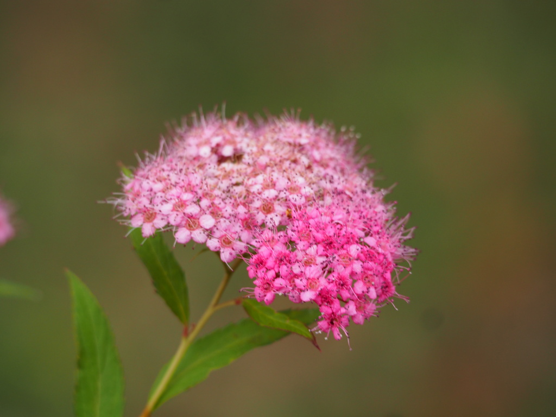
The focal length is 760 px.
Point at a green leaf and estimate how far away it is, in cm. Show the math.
Position in the image: (223, 351)
Edges: (151, 393), (311, 309)
Size in the image = √((311 - 151)² + (393 - 309)²) = 181 px
Physical size ≈ 3.5 cm
Depth = focal length · physical size / size in the image = 760 · 3.5 / 181 = 14.7 cm
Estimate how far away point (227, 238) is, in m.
0.139
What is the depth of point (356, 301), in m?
0.134
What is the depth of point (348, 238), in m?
0.137
